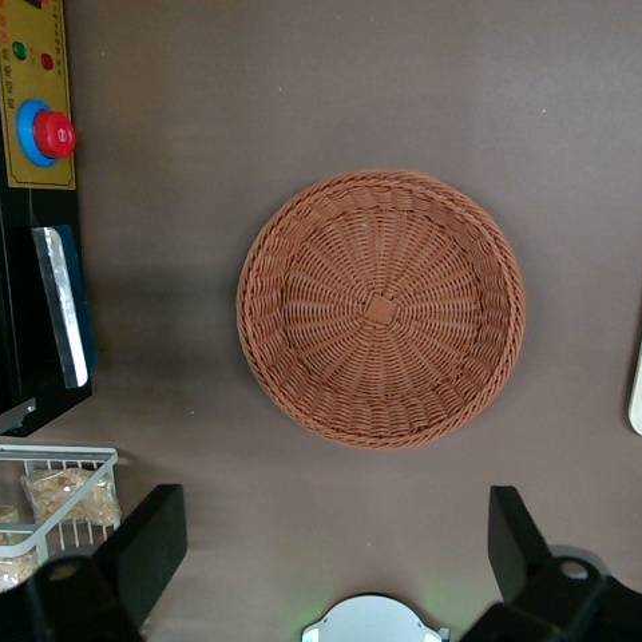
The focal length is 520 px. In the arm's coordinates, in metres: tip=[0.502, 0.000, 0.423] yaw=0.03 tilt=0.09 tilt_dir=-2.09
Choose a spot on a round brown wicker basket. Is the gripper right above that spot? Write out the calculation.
Round brown wicker basket: pixel (380, 306)
Where the gripper would land: (384, 284)
Error right in the picture ≈ -0.004 m
Error up in the picture ≈ -0.025 m
Picture right, in the arm's axes = (cos(yaw), sin(yaw)) = (cos(0.03), sin(0.03)) = (1.000, 0.030)
Picture up, in the arm's axes = (-sin(yaw), cos(yaw)) = (-0.030, 1.000)
Move = error right × picture right + error up × picture up = -0.004 × (1.000, 0.030) + (-0.025) × (-0.030, 1.000) = (-0.003, -0.025) m
Goal = tip + move = (0.502, 0.000) + (-0.003, -0.025) = (0.499, -0.025) m
Length of the move = √((-0.003)² + (-0.025)²) = 0.025 m
Lined up (within 0.02 m)? 0.025 ≥ 0.02, so no
